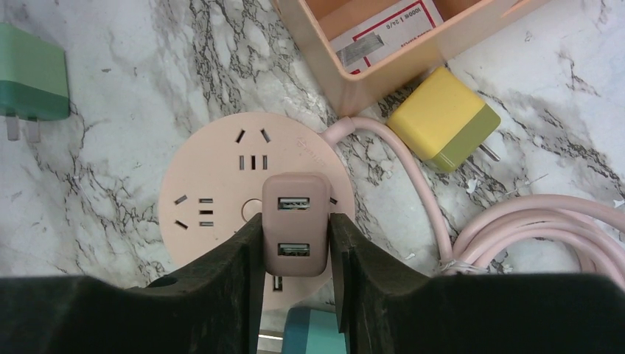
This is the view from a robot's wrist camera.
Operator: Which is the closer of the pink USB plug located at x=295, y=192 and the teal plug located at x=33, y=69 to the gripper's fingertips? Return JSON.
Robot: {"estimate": "pink USB plug"}
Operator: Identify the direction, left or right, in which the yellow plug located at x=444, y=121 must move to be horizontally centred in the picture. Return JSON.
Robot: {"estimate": "left"}
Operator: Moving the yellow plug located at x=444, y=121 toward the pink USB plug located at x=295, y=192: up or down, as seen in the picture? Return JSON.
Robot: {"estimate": "down"}
